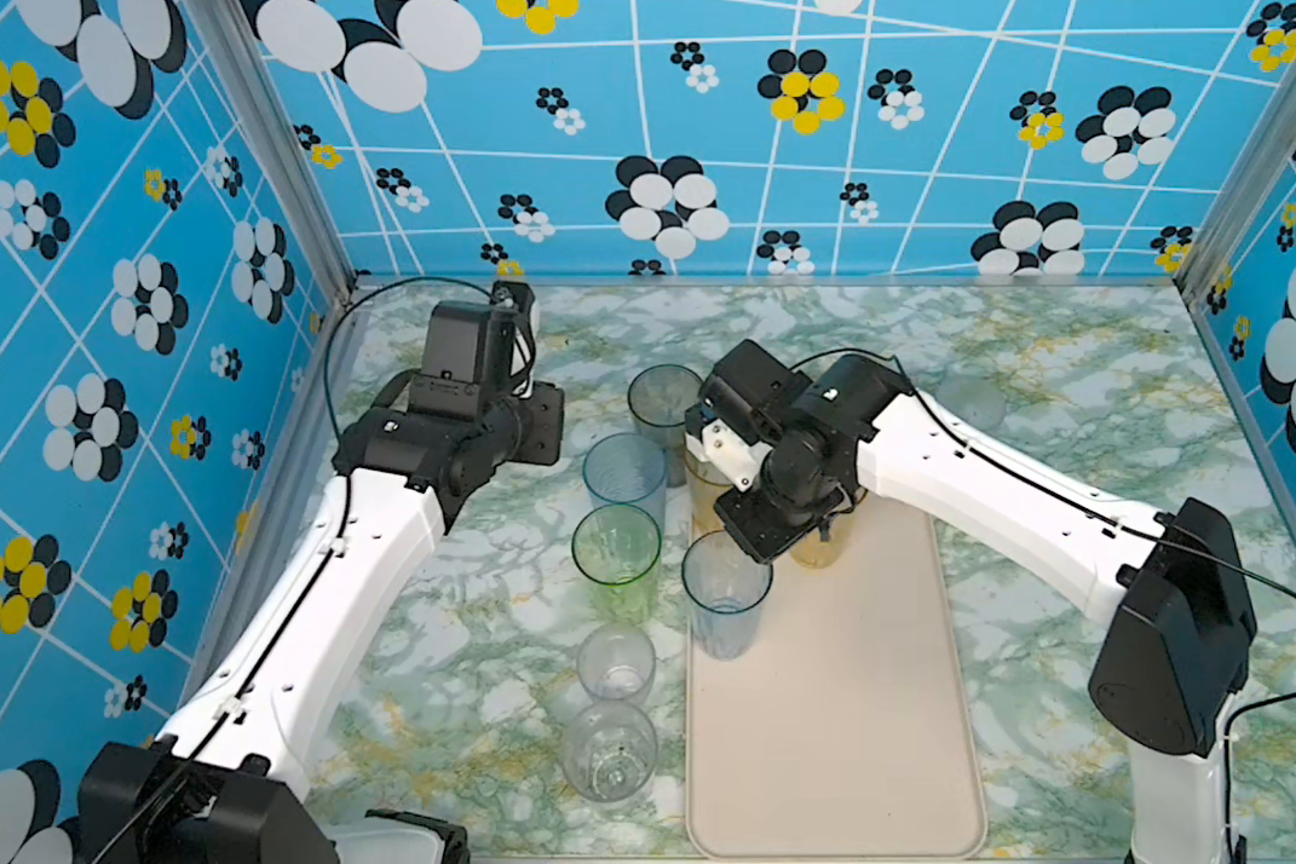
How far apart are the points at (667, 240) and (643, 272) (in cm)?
7.5
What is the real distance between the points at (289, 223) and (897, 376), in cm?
88.2
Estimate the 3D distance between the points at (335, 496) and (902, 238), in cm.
88.6
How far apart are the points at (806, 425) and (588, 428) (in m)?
0.522
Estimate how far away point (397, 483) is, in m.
0.530
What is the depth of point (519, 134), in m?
1.101
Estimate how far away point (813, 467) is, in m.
0.607
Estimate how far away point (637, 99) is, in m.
1.064
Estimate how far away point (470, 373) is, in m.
0.603
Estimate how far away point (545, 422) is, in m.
0.734
